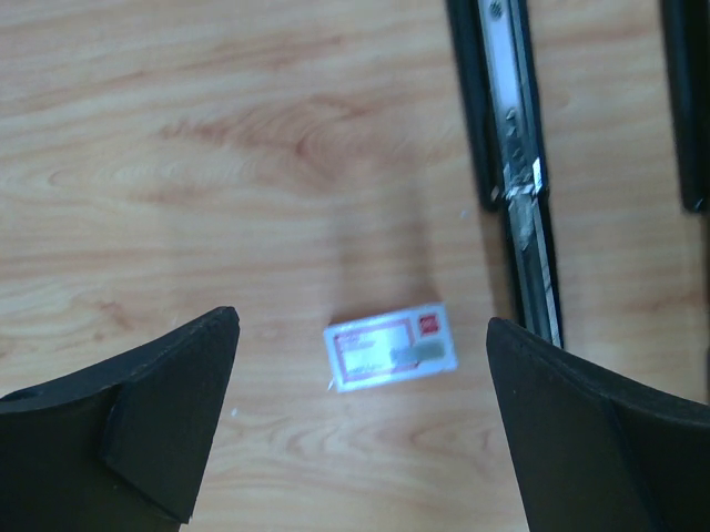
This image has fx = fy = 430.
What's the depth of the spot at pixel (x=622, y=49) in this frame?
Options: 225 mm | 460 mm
225 mm

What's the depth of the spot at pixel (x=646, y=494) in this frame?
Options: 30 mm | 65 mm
65 mm

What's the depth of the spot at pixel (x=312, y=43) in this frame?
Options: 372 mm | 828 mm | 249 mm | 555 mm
249 mm

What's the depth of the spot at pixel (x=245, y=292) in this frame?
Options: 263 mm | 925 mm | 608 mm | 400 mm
263 mm

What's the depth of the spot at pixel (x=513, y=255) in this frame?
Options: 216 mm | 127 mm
216 mm

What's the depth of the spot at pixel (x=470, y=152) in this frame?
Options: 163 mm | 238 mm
238 mm

